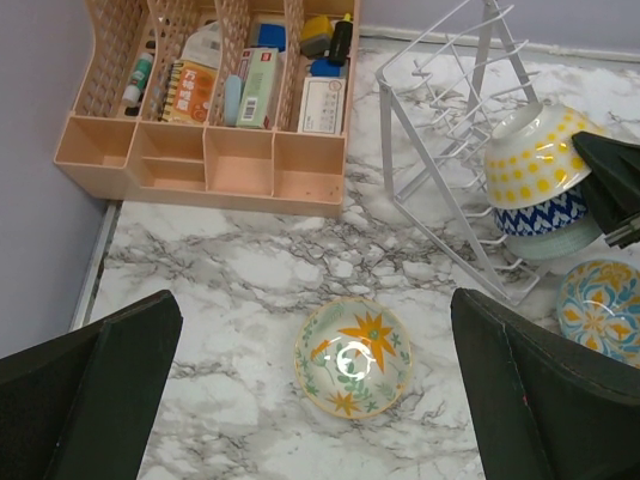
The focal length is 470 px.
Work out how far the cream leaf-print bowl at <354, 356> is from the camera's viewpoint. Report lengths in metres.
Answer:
Approximately 0.520 m.
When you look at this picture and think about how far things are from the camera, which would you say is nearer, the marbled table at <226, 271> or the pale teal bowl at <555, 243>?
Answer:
The pale teal bowl is in front.
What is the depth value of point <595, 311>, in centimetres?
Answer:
That's 53.3 cm.
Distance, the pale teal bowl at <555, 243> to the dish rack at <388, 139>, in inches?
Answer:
The distance is about 7.7 in.
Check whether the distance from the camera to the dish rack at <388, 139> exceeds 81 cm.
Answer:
no
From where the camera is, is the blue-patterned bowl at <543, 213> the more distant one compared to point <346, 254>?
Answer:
no
